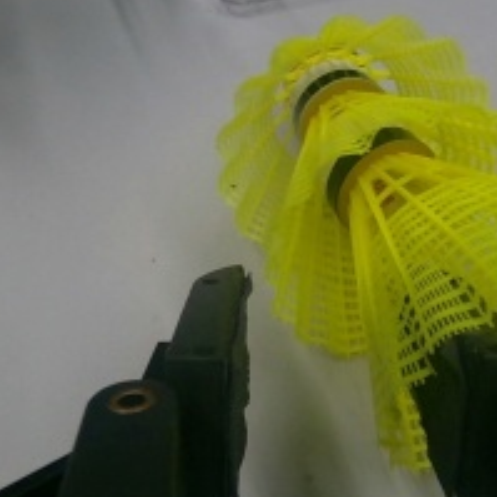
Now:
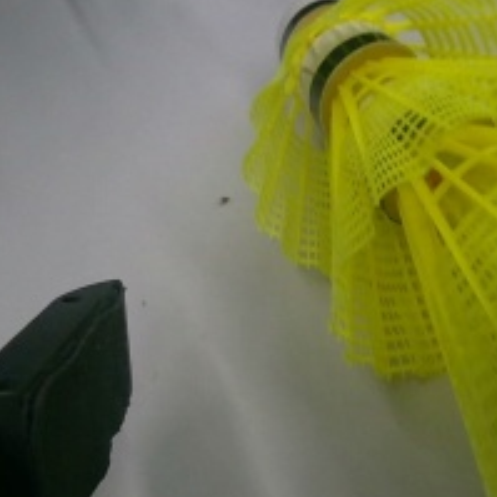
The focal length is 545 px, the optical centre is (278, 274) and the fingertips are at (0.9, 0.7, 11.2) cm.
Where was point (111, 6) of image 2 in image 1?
[155, 20]
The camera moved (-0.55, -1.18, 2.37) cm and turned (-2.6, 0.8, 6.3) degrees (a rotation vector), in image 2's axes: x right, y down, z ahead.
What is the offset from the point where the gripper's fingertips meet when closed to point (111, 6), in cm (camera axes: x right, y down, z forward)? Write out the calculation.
Same point in image 1: (155, 20)
Lens distortion: small
With the camera's turn undone = (155, 20) rotated by (2.6, -0.8, -6.3) degrees = (115, 4)
Parallax in x = 115 - 111 = 4 px, too small to triangulate
Depth ≈ 19.4 cm
Right of the camera = (x - centre x) * depth / focal length = (111 - 278) * 19.4 / 545 = -5.9 cm
Down from the camera = (y - centre y) * depth / focal length = (6 - 274) * 19.4 / 545 = -9.5 cm
From the fingertips = (right, down, depth) - fingertips = (-5.9, -9.5, 19.4) - (0.9, 0.7, 11.2) = (-6.8, -10.2, 8.2) cm
Would closing now pinch that exact spot? no
